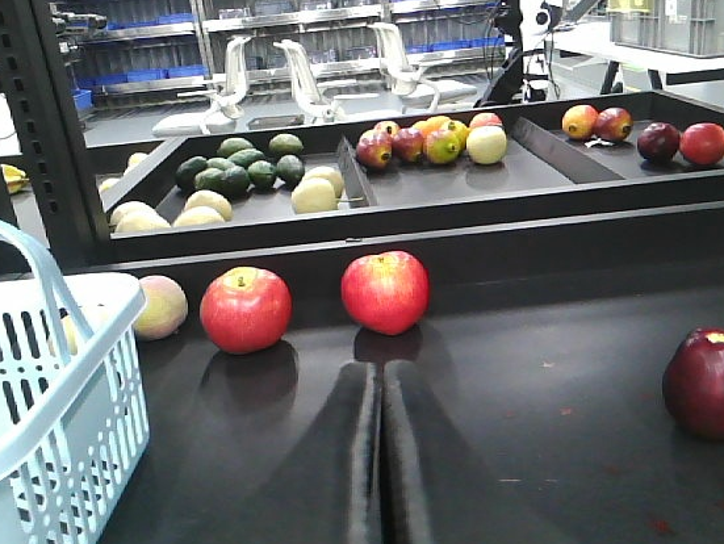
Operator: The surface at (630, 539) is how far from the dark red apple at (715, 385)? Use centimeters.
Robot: approximately 13.5 centimetres
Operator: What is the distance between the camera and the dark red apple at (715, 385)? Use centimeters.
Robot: approximately 48.6 centimetres
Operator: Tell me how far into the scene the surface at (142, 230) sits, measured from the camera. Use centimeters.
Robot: approximately 94.8 centimetres
